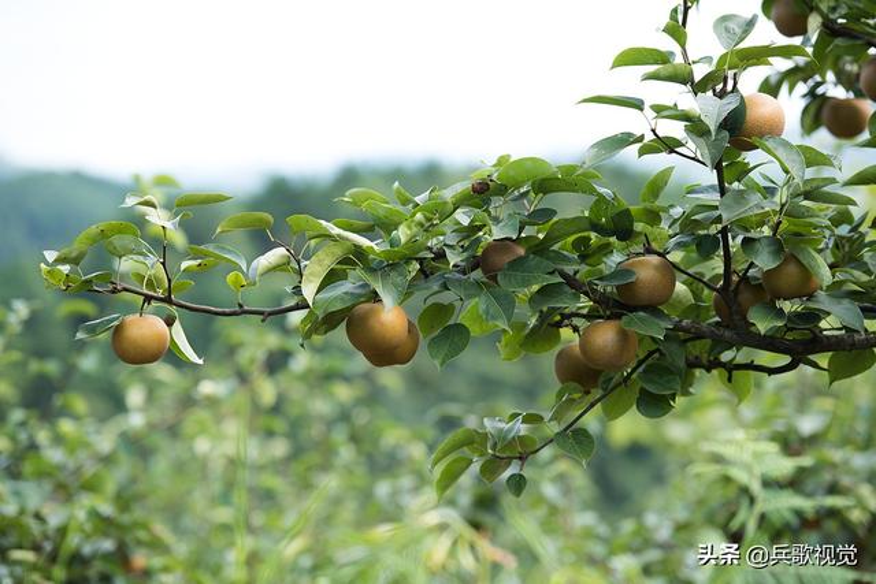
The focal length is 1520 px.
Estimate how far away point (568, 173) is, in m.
1.87
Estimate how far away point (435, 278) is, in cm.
187.0
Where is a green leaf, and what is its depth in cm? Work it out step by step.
Pixel: (758, 55)
Edge pixels: (715, 63), (805, 49)
Span in the image = sqrt((805 - 715)^2 + (63 - 49)^2) = 91 px
Physical span: about 11.6 cm
Depth = focal length * physical span / span in the image = 1520 * 11.6 / 91 = 193.8 cm
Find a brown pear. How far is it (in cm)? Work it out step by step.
Pixel: (758, 121)
Edge pixels: (738, 149), (774, 97)
Span in the image = sqrt((774 - 738)^2 + (149 - 97)^2) = 63 px
Physical span: about 7.9 cm
Depth = focal length * physical span / span in the image = 1520 * 7.9 / 63 = 190.6 cm
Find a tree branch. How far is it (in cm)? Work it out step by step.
Pixel: (200, 307)
Edge pixels: (91, 290), (310, 307)
Span in the image = sqrt((310 - 91)^2 + (307 - 290)^2) = 220 px
Physical span: about 27.4 cm
Depth = focal length * physical span / span in the image = 1520 * 27.4 / 220 = 189.3 cm
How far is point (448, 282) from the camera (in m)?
1.86
